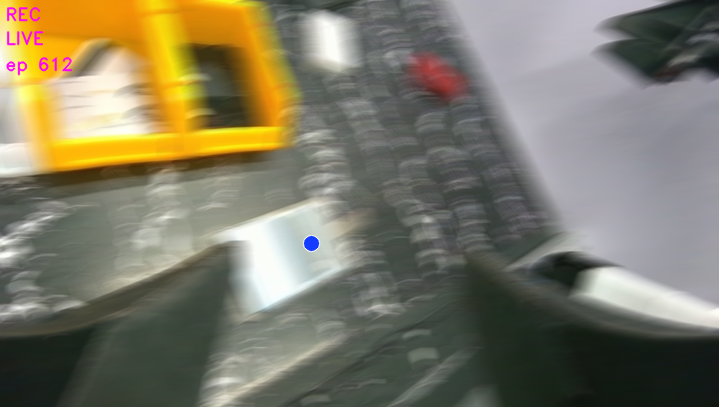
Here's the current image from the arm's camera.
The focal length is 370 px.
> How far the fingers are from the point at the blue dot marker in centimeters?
31.5
